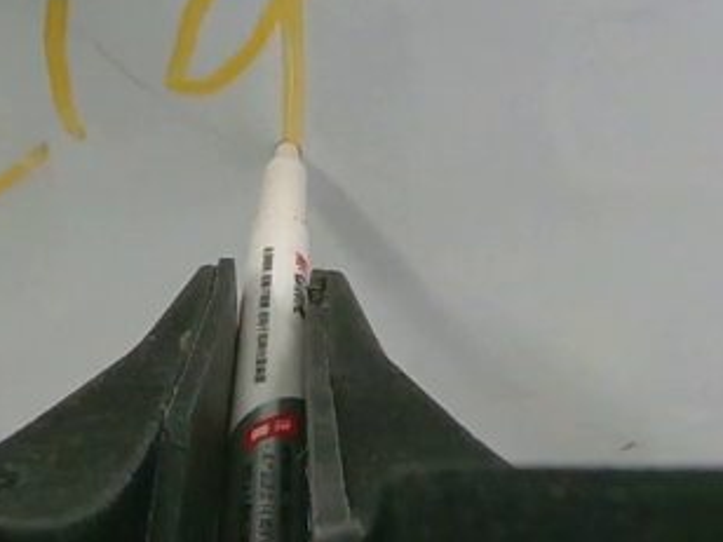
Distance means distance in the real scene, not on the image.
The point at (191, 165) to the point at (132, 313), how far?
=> around 0.044 meters
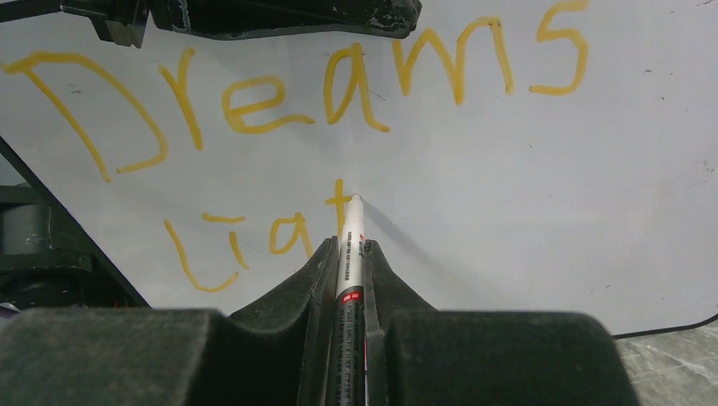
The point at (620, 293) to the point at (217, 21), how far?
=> around 0.299 meters
